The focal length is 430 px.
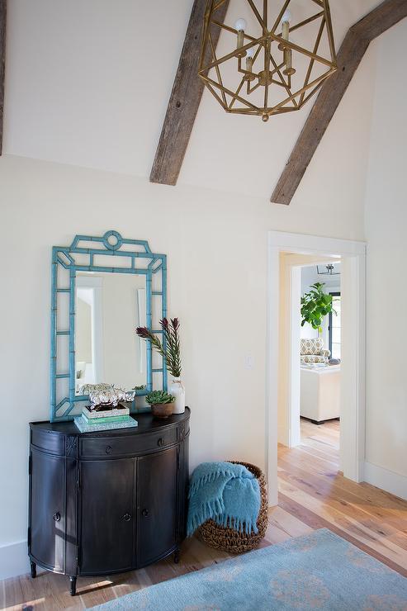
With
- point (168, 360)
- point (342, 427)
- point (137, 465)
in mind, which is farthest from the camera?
point (342, 427)

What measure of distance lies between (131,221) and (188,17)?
1205mm

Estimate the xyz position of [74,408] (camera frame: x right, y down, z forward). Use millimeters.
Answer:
(-792, 632, 2621)

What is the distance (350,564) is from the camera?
2.60 metres

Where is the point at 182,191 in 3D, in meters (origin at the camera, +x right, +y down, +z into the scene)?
(-0.15, -0.81, 3.04)

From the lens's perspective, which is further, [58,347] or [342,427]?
[342,427]

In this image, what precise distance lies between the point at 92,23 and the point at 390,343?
3.21 m

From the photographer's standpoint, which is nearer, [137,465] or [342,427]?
[137,465]

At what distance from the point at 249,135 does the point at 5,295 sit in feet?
6.30

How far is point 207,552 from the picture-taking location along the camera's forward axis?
2.73 metres

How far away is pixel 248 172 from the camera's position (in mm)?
3182

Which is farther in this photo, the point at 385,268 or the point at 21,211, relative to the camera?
the point at 385,268

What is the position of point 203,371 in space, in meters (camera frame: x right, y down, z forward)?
(0.00, 0.48, 3.11)

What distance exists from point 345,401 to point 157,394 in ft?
6.84

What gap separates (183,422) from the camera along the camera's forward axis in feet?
8.77

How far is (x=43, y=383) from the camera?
2.57m

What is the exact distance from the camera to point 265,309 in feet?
11.1

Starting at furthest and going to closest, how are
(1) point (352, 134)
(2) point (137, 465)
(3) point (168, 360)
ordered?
(1) point (352, 134)
(3) point (168, 360)
(2) point (137, 465)

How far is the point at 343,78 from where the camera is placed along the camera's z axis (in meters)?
2.91

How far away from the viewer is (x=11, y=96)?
2.32 m

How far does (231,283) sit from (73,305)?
1.19m

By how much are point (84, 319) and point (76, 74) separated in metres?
1.39

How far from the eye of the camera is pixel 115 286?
110 inches
